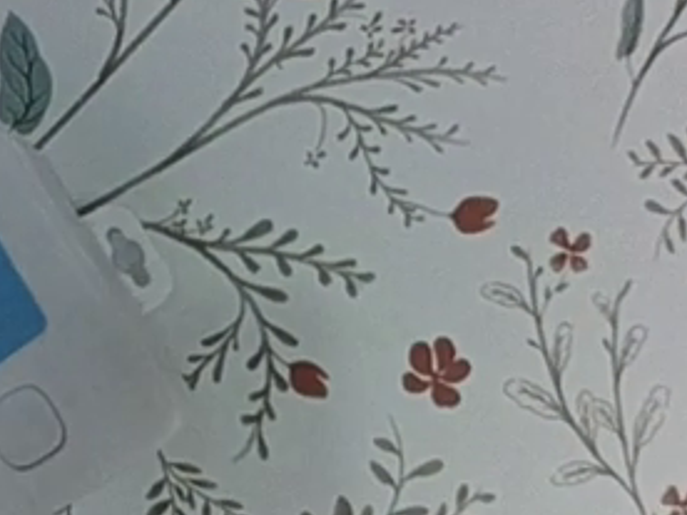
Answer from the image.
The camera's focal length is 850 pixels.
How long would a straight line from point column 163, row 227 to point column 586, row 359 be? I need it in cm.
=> 11
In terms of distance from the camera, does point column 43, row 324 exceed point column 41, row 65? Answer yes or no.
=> no
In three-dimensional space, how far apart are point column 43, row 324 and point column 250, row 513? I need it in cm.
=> 7
